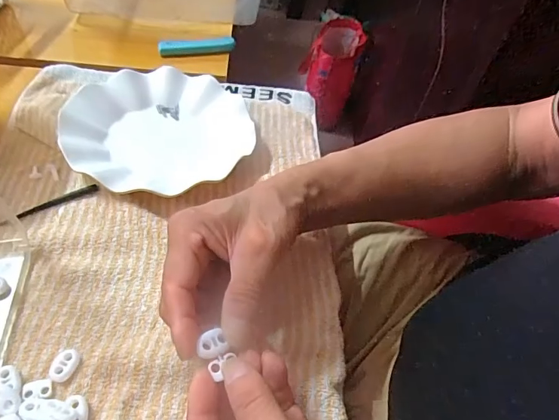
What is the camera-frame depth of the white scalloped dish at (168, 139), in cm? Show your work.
Edge pixels: (56, 131), (255, 131)
Real size across the line of sight ≈ 20.1 cm
Apparent size = 255 - 56 = 199 px
Focal length ≈ 420 px
Distance from the camera = focal length × real size / apparent size = 420 × 20.1 / 199 = 42.4 cm
